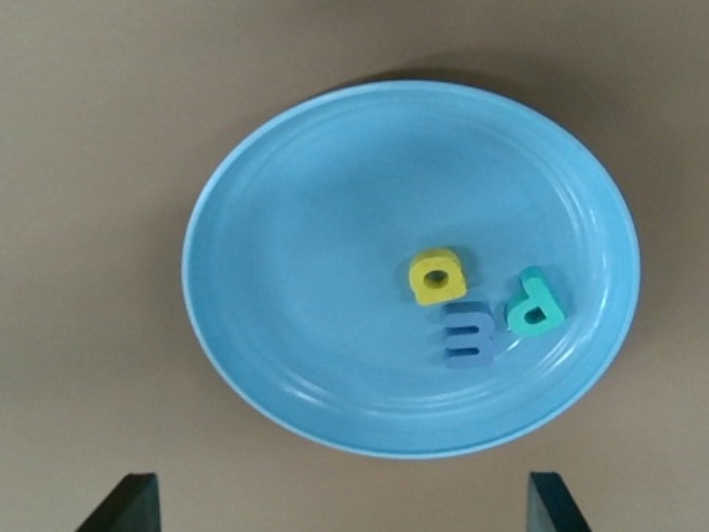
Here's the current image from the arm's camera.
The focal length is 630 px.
(1) What is the current distance between the fingertips and the blue plate seen at column 298, row 260, in millimeters? Number only.
Solution: 139
